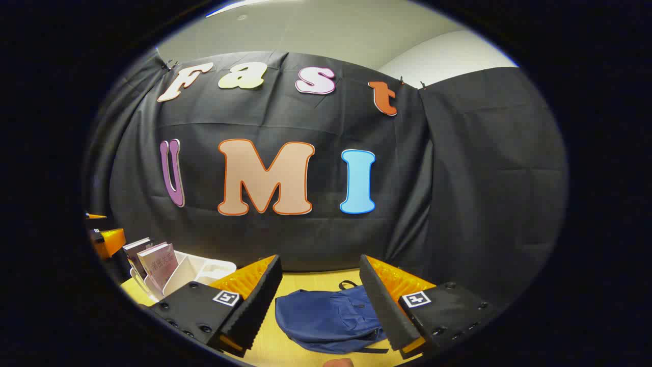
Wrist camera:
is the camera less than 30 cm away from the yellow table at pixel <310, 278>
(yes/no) No.
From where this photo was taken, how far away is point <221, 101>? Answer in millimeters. Its depth is about 542 mm.
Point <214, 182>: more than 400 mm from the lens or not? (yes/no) Yes.
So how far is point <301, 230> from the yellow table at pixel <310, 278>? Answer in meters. ~0.264 m
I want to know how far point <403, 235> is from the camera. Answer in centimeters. Roughly 85.6 cm from the viewpoint.
